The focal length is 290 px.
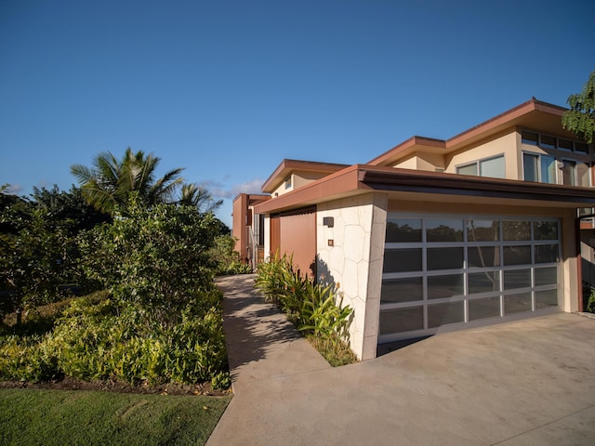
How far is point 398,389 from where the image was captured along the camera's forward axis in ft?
14.0

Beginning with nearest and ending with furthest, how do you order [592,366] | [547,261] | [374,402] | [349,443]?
[349,443] → [374,402] → [592,366] → [547,261]

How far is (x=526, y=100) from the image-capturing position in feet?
30.1

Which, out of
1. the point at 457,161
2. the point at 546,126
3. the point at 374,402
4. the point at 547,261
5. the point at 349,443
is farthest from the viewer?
the point at 457,161

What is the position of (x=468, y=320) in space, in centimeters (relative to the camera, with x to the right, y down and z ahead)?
(416, 237, 699)

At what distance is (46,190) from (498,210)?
114ft

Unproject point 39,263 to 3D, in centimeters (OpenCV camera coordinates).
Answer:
(-552, 87, 613)

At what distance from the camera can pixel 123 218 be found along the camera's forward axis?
17.3 ft

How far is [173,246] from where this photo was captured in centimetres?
498

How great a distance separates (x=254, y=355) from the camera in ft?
18.0

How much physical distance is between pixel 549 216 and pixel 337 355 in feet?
24.7

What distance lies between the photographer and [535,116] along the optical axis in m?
9.48

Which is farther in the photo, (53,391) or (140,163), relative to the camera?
(140,163)

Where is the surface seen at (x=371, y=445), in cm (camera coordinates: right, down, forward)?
(81, 245, 315)

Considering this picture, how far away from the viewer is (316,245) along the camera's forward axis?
7676 millimetres

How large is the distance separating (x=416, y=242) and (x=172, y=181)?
14372 millimetres

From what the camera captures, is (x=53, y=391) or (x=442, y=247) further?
(x=442, y=247)

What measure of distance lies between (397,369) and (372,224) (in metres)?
2.52

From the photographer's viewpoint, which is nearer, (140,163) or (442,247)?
(442,247)

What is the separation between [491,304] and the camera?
24.3ft

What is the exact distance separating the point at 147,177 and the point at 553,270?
17183mm

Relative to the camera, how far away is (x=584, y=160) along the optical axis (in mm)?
11562

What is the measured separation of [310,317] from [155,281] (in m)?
3.24
